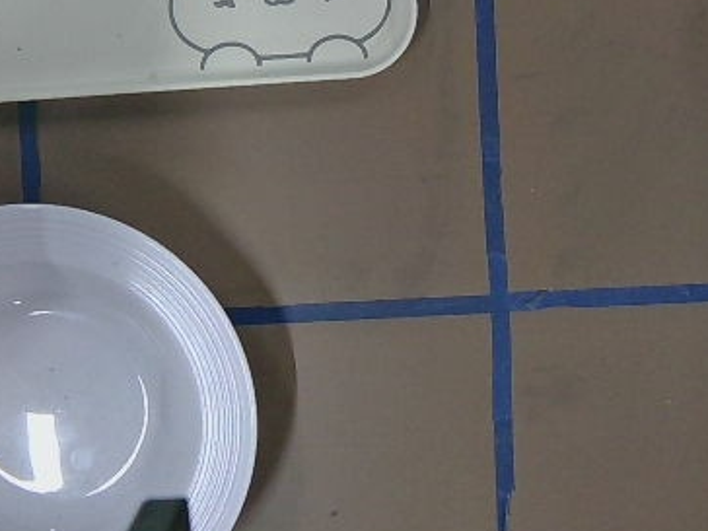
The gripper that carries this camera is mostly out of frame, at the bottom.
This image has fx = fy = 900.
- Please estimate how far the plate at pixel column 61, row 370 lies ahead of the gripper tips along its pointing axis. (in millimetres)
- 312 millimetres.
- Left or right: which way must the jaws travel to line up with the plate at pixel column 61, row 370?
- Left.
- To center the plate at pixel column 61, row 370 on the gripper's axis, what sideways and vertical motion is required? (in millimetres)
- 190 millimetres to the left; 68 millimetres down.
